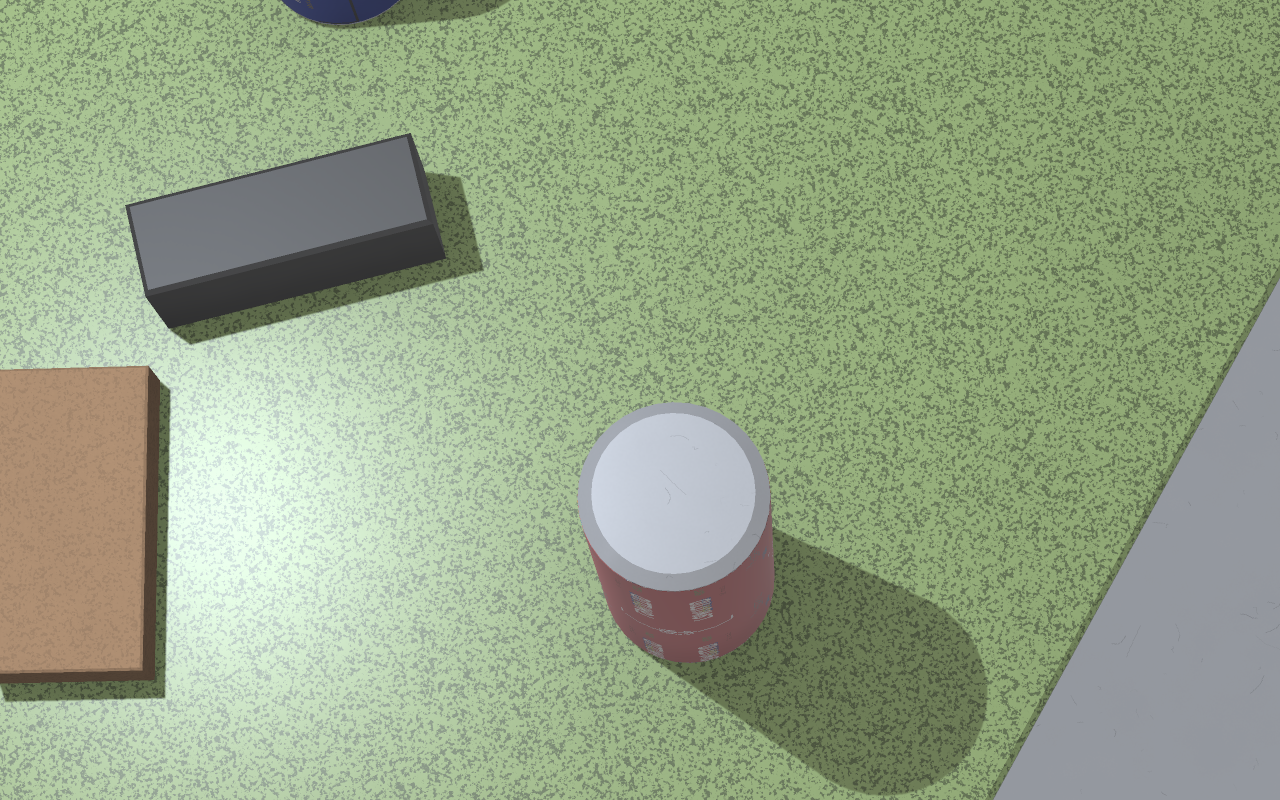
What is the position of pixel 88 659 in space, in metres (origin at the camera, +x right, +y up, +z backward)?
(-0.169, -0.080, -1.029)

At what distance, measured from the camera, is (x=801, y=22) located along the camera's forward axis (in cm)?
108.8

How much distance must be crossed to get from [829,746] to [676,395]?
0.398ft

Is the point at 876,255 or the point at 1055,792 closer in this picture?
the point at 876,255

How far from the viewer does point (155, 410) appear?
1.060m

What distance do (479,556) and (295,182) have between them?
130 mm

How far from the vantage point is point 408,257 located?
3.487 ft

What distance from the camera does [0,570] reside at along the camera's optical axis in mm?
1037

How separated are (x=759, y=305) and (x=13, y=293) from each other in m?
0.240

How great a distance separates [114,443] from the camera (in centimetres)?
104.4

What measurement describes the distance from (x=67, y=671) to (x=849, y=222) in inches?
11.16

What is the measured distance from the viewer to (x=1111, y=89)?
1.078 m

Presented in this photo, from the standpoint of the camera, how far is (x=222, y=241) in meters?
1.036

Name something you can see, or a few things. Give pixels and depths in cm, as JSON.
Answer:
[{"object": "block", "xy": [285, 231], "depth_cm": 103.6}]

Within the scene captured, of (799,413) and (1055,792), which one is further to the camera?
(1055,792)

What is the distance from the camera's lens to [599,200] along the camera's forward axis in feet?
3.535

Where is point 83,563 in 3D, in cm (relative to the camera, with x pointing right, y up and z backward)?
(-17.2, -5.1, -103.6)
